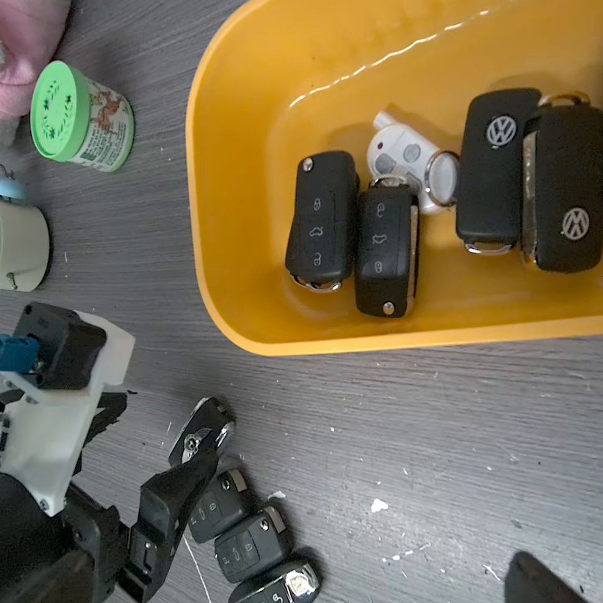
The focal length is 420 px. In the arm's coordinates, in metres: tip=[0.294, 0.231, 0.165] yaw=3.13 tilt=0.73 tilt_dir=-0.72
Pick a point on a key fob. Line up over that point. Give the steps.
Key fob: pixel (500, 110)
Going straight down, the gripper lands at: (475, 432)
Offset right in the image ≈ 0.014 m
Offset up in the image ≈ 0.144 m
Image right, in the arm's axes = (cos(yaw), sin(yaw)) = (cos(3.13), sin(3.13)) = (-1.000, 0.012)
Image up, in the arm's axes = (-sin(yaw), cos(yaw)) = (-0.012, -1.000)
Move = offset right * image right + offset up * image up = 0.014 * (-1.000, 0.012) + 0.144 * (-0.012, -1.000) = (-0.016, -0.144) m
Target = tip + move = (0.294, 0.231) + (-0.016, -0.144) = (0.278, 0.087) m
Length of the move = sqrt((-0.016)^2 + (-0.144)^2) = 0.145 m
Lined up already (within 0.02 m)? 0.145 >= 0.02, so no
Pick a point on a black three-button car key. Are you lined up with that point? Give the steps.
Black three-button car key: pixel (388, 232)
Going straight down, the gripper lands at: (475, 432)
Offset right in the image ≈ -0.037 m
Offset up in the image ≈ 0.097 m
Image right, in the arm's axes = (cos(yaw), sin(yaw)) = (cos(3.13), sin(3.13)) = (-1.000, 0.012)
Image up, in the arm's axes = (-sin(yaw), cos(yaw)) = (-0.012, -1.000)
Move = offset right * image right + offset up * image up = -0.037 * (-1.000, 0.012) + 0.097 * (-0.012, -1.000) = (0.036, -0.097) m
Target = tip + move = (0.294, 0.231) + (0.036, -0.097) = (0.330, 0.134) m
Length of the move = sqrt(0.036^2 + (-0.097)^2) = 0.103 m
Lined up (within 0.02 m)? 0.103 >= 0.02, so no
